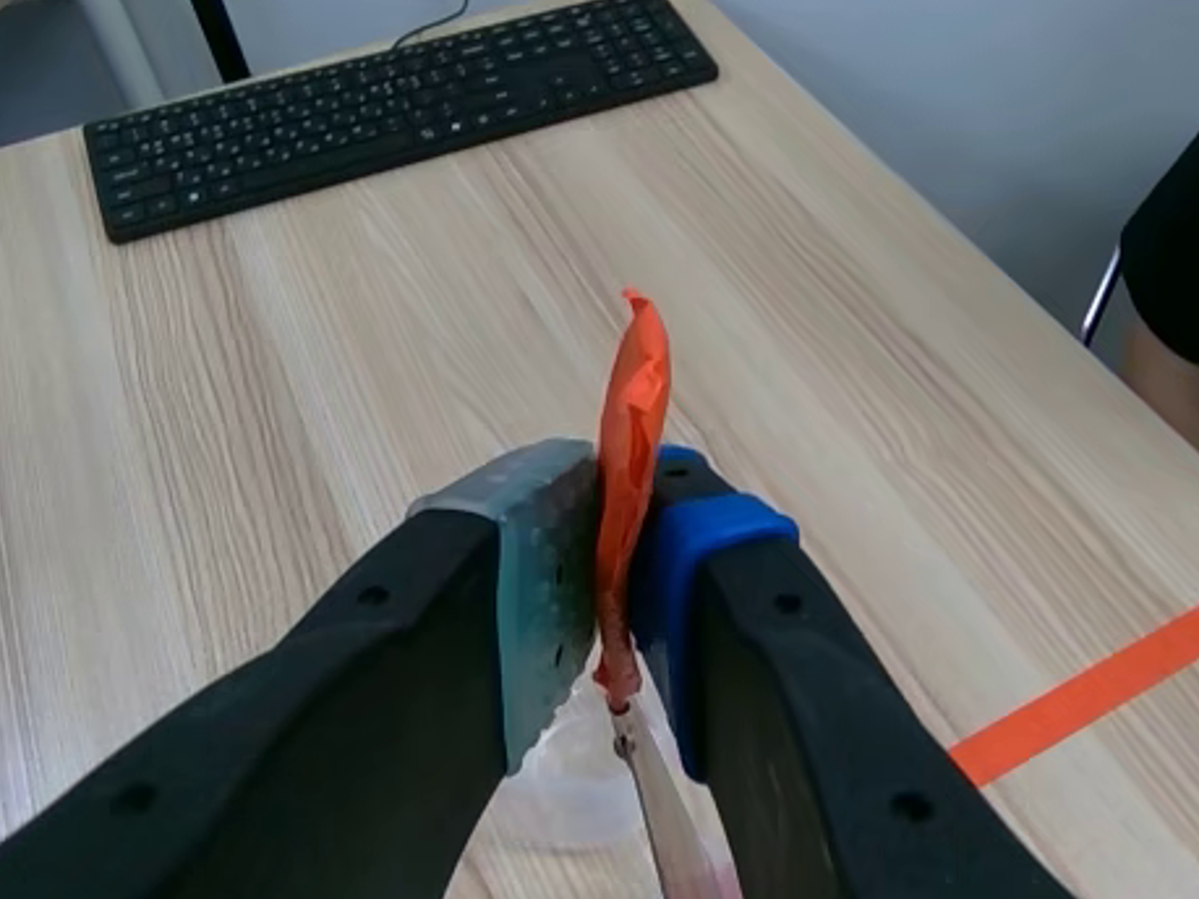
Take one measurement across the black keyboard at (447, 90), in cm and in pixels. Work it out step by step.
Actual span: about 41.8 cm
Endpoints: (95, 187), (687, 25)
Apparent span = sqrt((687 - 95)^2 + (187 - 25)^2) = 614 px
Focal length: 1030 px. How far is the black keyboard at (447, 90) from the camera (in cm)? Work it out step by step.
Distance = focal length * actual span / apparent span = 1030 * 41.8 / 614 = 70.1 cm
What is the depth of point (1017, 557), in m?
0.49
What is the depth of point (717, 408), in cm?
55.0
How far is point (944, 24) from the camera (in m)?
0.82
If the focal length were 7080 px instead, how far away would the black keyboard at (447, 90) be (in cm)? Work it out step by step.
Distance = focal length * actual span / apparent span = 7080 * 41.8 / 614 = 482.0 cm
